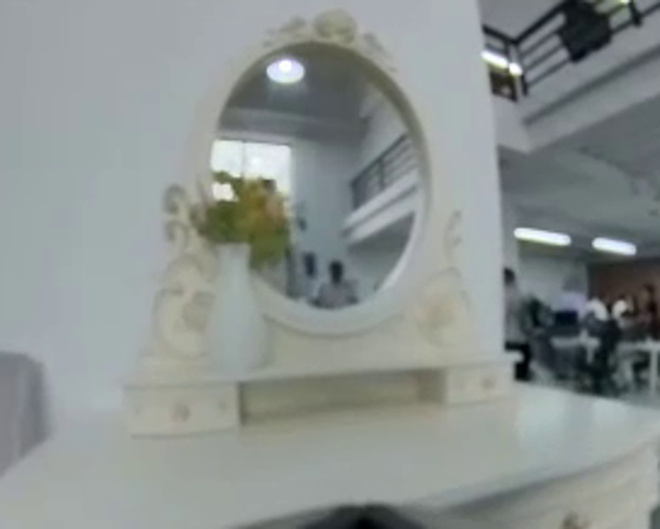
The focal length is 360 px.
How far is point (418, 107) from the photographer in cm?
80.4

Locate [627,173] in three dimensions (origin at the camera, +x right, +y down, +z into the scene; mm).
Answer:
(3385, -1184, 3488)

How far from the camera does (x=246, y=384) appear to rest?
0.61 m

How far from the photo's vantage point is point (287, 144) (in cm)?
73.9

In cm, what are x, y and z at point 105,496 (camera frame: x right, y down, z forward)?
(-23.5, 22.6, 29.5)

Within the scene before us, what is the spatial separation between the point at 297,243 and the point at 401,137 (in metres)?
0.35

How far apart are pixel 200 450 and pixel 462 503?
13.27 inches

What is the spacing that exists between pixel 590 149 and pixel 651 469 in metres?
3.73

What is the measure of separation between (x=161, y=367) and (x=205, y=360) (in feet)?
0.34

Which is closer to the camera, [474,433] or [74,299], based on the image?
[474,433]

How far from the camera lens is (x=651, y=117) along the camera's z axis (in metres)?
2.16

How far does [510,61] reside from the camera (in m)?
3.19

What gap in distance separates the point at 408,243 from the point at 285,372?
40.1cm

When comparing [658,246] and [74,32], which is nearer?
[74,32]

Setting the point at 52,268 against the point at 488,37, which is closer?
the point at 52,268

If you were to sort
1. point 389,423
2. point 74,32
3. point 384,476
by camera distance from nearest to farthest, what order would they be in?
point 384,476 → point 389,423 → point 74,32

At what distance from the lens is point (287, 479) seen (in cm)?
35.1

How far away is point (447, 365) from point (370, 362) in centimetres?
14.5

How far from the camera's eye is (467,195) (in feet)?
2.77

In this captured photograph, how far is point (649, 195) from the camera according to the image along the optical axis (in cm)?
364.5

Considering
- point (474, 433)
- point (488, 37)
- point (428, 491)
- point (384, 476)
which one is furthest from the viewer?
point (488, 37)

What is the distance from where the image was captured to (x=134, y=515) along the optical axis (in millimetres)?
265

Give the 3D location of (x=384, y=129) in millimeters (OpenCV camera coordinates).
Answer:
(119, -305, 806)
